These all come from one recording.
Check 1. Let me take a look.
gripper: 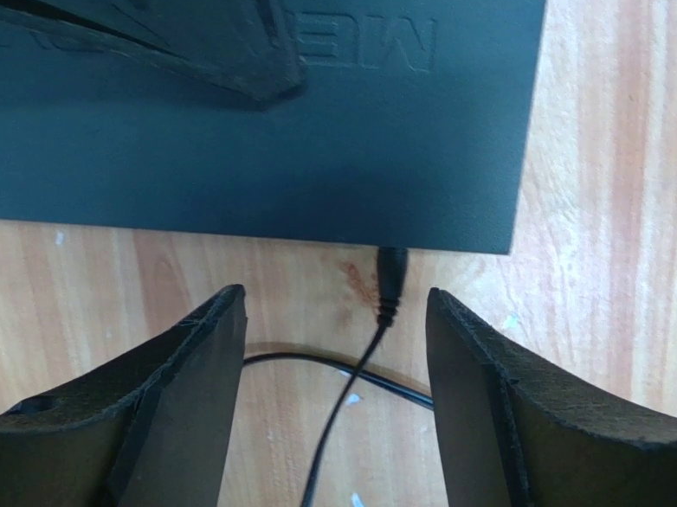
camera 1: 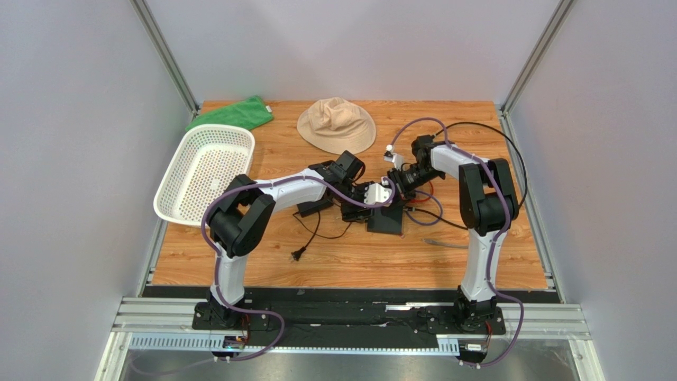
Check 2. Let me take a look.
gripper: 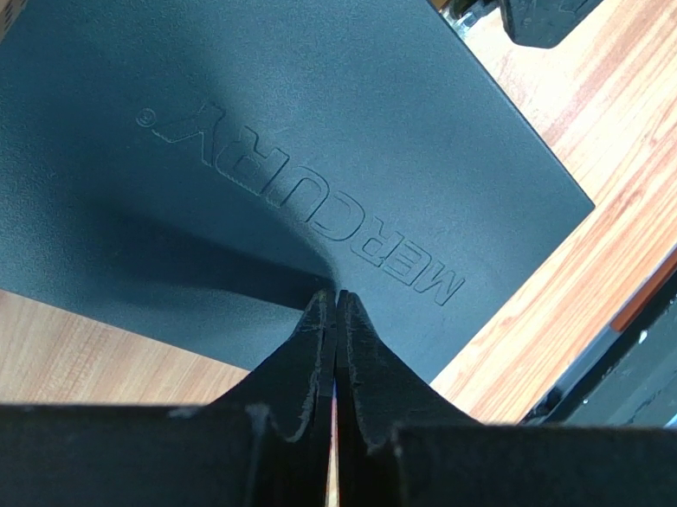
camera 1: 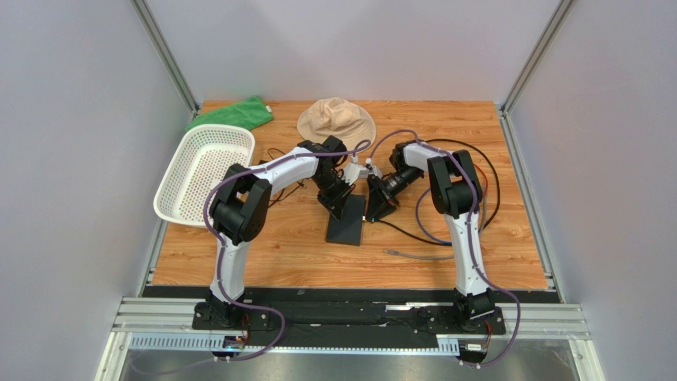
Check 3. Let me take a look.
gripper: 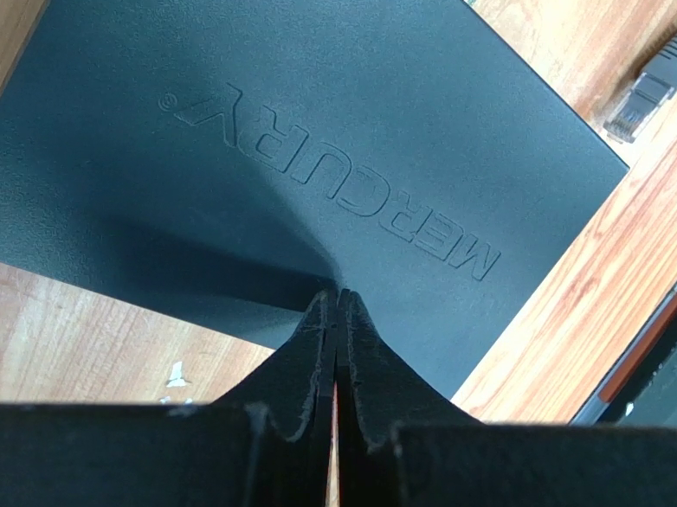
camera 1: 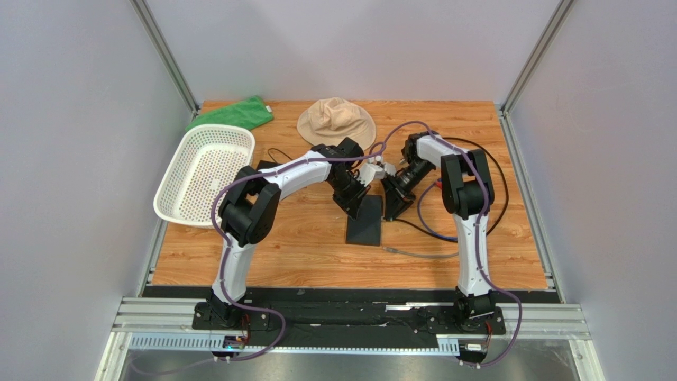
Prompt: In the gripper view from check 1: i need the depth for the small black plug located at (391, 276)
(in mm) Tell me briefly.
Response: It's roughly 166 millimetres from the lens.

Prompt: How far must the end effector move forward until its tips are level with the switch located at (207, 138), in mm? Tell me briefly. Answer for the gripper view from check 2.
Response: 6 millimetres.

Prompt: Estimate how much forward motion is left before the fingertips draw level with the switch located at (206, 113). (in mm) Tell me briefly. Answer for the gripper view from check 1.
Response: Around 26 millimetres to go.

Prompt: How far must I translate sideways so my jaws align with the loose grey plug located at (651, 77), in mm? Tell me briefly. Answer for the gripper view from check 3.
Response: About 107 millimetres to the right, I think.

